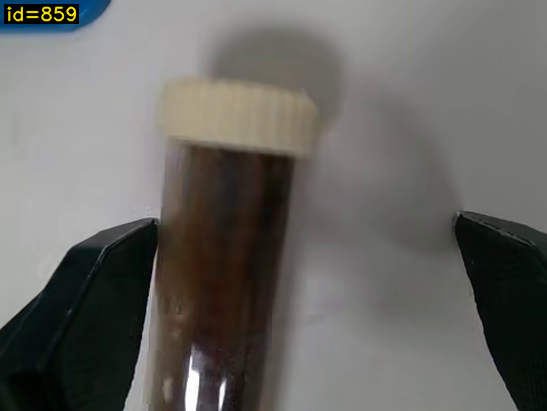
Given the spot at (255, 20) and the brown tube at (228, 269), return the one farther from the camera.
The spot at (255, 20).

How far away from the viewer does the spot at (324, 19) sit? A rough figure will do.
About 11 cm.

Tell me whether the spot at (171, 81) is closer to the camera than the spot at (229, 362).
No.

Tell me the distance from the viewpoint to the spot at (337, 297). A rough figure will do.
About 11 cm.

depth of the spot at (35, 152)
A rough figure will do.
About 13 cm.

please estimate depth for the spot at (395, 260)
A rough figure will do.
About 11 cm.

